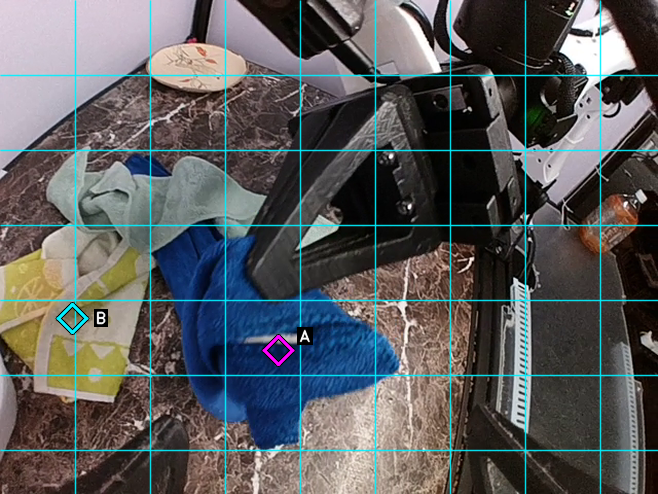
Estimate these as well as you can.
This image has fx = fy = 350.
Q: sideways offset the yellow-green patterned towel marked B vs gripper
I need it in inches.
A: Left 9.8 inches.
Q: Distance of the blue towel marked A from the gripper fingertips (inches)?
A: 1.2 inches.
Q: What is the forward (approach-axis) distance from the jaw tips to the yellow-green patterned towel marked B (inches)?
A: 6.6 inches.
